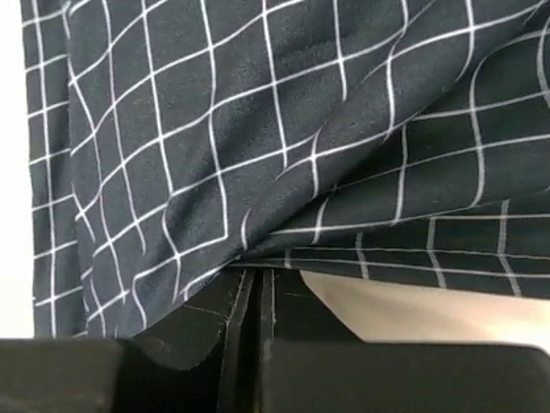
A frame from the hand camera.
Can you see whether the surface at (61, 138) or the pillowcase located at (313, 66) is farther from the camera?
The surface at (61, 138)
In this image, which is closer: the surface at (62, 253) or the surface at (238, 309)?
The surface at (238, 309)
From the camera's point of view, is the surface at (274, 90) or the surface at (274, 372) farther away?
The surface at (274, 90)
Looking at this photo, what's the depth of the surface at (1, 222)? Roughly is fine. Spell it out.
Nineteen centimetres
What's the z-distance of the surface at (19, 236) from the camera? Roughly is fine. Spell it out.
Nineteen centimetres
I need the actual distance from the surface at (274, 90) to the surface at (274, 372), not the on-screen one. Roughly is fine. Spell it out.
Eleven centimetres
